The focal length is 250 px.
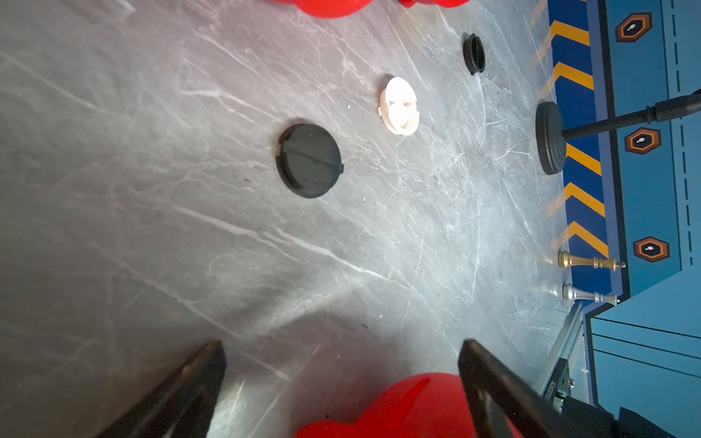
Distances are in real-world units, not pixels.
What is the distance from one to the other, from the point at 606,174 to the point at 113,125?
2.495 feet

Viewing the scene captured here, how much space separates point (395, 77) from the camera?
0.533ft

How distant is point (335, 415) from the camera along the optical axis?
0.434 feet

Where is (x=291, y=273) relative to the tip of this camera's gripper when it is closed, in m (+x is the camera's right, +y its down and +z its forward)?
(-0.025, -0.024, 0.024)

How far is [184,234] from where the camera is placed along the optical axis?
92mm

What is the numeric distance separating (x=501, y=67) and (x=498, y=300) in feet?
0.88

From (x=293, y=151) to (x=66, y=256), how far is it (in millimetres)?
83

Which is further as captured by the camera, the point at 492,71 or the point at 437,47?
the point at 492,71

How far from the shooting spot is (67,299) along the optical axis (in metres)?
0.07

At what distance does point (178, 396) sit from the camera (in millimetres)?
68

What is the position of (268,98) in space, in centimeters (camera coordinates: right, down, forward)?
(-3.5, -5.1, 11.5)

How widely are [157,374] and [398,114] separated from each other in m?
0.17

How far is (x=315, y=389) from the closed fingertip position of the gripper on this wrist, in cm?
4.6

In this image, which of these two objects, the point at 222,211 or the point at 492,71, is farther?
the point at 492,71

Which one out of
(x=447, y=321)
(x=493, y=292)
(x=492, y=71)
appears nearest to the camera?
(x=447, y=321)

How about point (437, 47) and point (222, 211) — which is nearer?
point (222, 211)

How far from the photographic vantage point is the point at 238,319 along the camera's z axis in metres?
0.10

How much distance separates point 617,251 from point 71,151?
798 mm

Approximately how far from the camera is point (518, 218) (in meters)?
0.33

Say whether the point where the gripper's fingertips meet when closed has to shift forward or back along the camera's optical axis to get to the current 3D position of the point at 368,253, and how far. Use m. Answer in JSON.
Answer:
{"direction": "forward", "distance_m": 0.056}

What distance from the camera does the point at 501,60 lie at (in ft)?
1.02

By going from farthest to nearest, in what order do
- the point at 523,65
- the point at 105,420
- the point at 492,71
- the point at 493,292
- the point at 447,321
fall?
the point at 523,65
the point at 492,71
the point at 493,292
the point at 447,321
the point at 105,420

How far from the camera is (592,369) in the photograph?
0.58 m

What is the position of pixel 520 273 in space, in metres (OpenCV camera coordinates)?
(0.234, 0.072, 0.323)

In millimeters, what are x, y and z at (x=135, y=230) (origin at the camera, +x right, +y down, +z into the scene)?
(-71, 5, 84)

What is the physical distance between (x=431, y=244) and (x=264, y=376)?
14.4cm

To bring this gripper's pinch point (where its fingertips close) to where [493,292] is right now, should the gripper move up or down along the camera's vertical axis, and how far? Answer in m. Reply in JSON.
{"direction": "down", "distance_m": 0.028}
